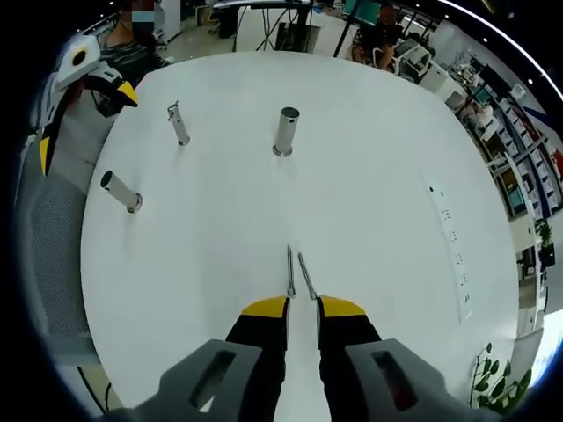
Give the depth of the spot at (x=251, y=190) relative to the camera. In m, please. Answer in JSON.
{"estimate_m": 0.200}

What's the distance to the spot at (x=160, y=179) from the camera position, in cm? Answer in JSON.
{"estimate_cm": 18.4}

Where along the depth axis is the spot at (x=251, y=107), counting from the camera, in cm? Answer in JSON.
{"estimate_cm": 25.1}

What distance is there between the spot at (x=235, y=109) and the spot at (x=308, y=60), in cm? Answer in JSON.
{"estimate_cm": 29.8}

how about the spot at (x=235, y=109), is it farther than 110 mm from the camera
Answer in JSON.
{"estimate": true}

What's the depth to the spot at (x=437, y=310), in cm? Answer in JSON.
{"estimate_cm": 18.3}

